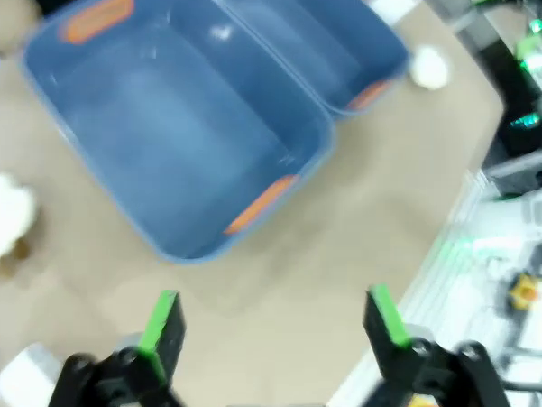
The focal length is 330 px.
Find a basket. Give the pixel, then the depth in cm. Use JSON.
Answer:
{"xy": [195, 246], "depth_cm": 33.7}

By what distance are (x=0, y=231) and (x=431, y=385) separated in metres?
0.346

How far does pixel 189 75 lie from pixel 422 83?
43.6 cm

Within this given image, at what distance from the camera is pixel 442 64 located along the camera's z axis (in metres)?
0.568

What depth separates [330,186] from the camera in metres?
0.428

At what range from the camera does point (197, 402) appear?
297 mm

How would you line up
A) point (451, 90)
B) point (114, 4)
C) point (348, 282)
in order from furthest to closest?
point (451, 90), point (348, 282), point (114, 4)

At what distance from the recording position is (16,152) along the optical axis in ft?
0.935

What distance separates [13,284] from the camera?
0.253 metres

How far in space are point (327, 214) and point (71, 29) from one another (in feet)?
1.239

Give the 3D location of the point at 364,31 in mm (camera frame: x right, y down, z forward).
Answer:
(143, -264, 439)

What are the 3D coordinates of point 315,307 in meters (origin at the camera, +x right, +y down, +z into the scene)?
(0.053, 0.125, 0.378)

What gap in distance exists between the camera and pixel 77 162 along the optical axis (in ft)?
1.025

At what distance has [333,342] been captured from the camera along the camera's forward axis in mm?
375

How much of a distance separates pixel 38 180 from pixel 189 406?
0.956 feet

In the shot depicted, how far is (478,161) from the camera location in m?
0.602

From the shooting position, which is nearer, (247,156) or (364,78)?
(247,156)

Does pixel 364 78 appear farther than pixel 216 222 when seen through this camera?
Yes
